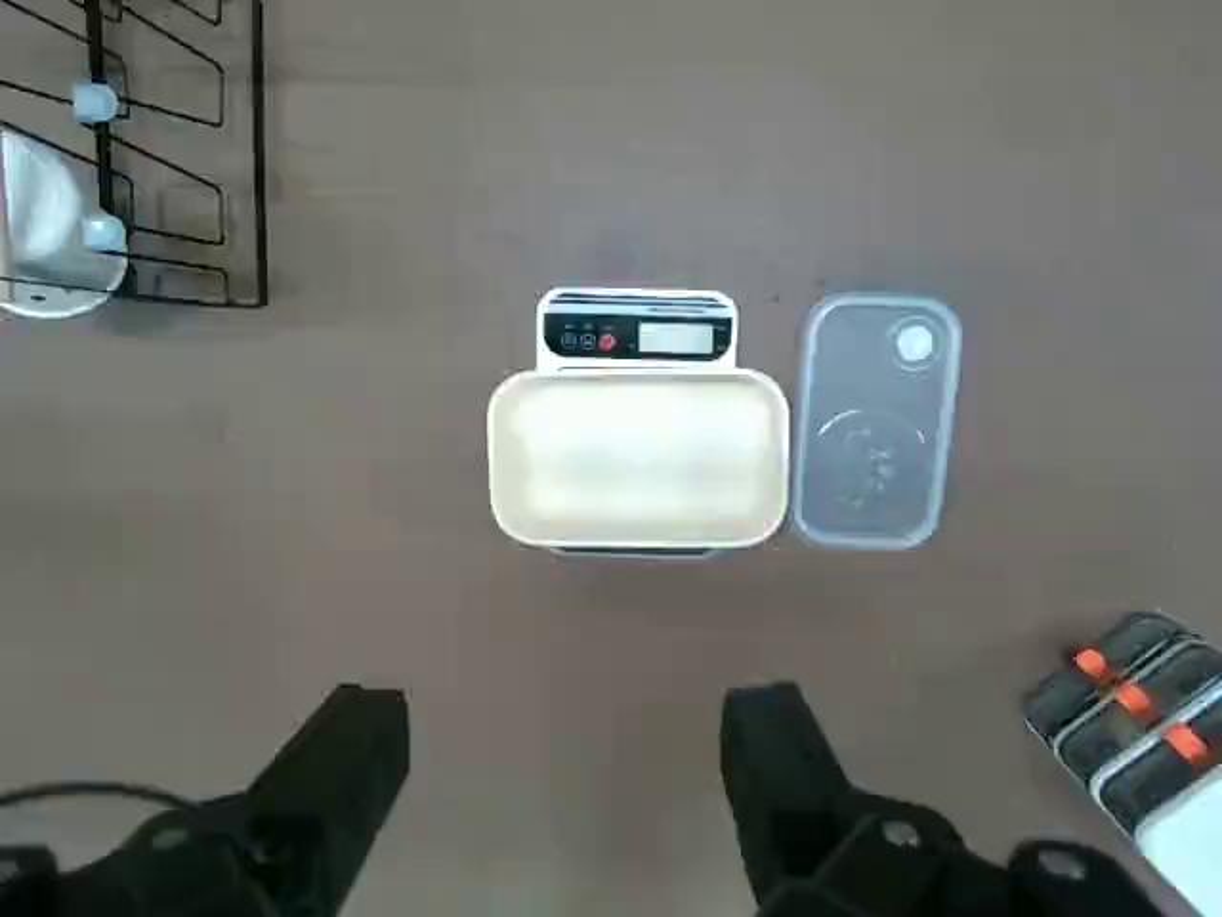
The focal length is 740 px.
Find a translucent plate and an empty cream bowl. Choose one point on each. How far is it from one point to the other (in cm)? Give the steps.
Translucent plate: pixel (879, 419), depth: about 56.1 cm
Empty cream bowl: pixel (638, 459), depth: about 54.3 cm
Difference across the image: about 18.6 cm
Depth difference = 56.1 - 54.3 = 1.8 cm
Straight-line distance = sqrt(difference across the image^2 + depth difference^2) = sqrt(18.6^2 + 1.8^2) = 18.7 cm
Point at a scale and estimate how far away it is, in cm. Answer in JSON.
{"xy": [638, 329], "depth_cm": 54.9}
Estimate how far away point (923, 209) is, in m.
0.53
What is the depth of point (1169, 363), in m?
0.54
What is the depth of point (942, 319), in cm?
54.3
